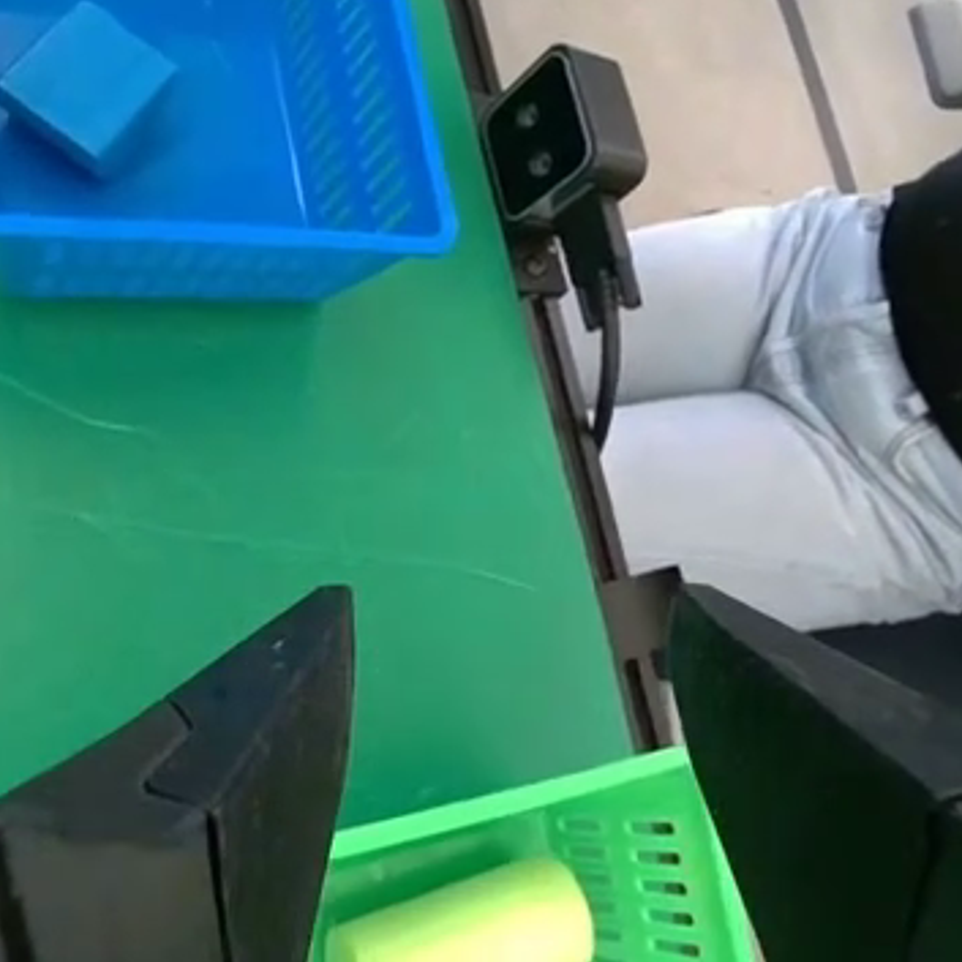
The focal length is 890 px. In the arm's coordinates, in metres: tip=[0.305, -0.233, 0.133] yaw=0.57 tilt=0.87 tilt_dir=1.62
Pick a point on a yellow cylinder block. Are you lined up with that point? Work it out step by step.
Yellow cylinder block: pixel (459, 919)
Spot straight below the gripper: (207, 733)
Error right in the image ≈ 0.055 m
Error up in the image ≈ -0.041 m
Image right, in the arm's axes = (cos(yaw), sin(yaw)) = (cos(0.57), sin(0.57)) = (0.842, 0.540)
Image up, in the arm's axes = (-sin(yaw), cos(yaw)) = (-0.540, 0.842)
Move = error right × image right + error up × image up = 0.055 × (0.842, 0.540) + (-0.041) × (-0.540, 0.842) = (0.068, -0.005) m
Target = tip + move = (0.305, -0.233) + (0.068, -0.005) = (0.373, -0.238) m
Length of the move = √(0.068² + (-0.005)²) = 0.068 m
Lined up (within 0.02 m)? 0.068 ≥ 0.02, so no
